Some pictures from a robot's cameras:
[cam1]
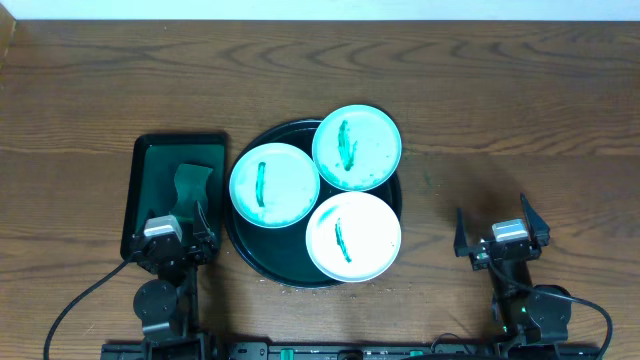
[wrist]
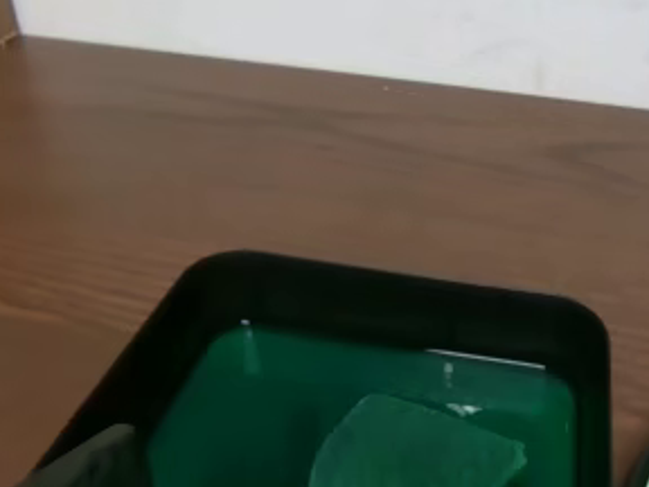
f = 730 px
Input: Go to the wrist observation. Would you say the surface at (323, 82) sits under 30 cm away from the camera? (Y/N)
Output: N
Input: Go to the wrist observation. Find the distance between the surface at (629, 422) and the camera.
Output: The distance between the lens and the surface at (629, 422) is 30.4 cm.
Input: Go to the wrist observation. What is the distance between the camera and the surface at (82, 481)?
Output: The surface at (82, 481) sits 8.9 cm from the camera.
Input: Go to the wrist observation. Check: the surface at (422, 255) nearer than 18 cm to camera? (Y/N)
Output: N
